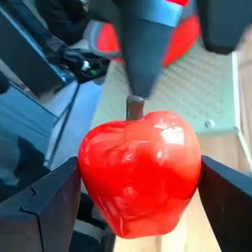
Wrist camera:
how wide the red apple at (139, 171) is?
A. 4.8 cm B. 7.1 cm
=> A. 4.8 cm
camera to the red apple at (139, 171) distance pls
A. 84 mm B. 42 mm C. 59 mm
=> A. 84 mm
